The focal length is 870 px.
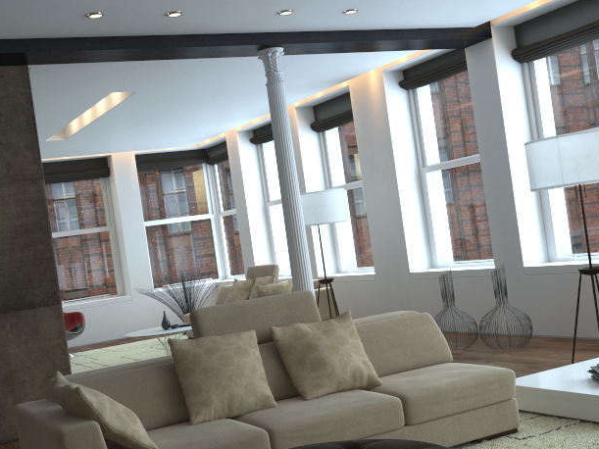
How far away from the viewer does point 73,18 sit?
6013mm

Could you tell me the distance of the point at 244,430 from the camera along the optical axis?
4148 millimetres

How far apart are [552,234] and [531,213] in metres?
0.28

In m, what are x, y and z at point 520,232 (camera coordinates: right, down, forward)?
(2.11, 0.08, 8.56)

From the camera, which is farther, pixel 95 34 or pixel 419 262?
pixel 419 262

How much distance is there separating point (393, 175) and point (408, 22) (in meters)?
2.65

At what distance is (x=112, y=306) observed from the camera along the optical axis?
1385 cm

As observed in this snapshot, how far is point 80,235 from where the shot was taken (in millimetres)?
14017

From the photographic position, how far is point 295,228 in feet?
24.6

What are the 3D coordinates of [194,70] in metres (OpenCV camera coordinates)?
(-1.02, -1.49, 8.41)

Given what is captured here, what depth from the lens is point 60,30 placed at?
628cm

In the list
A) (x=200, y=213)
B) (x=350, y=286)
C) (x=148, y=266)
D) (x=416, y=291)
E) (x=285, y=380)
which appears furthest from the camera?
(x=200, y=213)

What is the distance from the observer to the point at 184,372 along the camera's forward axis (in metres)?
4.51

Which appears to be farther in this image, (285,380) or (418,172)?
(418,172)

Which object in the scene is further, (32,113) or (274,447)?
(32,113)

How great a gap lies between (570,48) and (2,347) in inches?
222

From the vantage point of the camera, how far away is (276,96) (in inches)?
296

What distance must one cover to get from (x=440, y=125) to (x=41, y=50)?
4971 mm

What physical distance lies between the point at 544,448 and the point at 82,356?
8.41 m

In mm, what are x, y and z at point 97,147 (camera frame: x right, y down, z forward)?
(-3031, -1158, 12895)

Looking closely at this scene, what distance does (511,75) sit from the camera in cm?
865

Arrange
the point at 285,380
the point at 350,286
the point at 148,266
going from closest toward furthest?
the point at 285,380 < the point at 350,286 < the point at 148,266

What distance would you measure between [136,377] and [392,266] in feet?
20.3
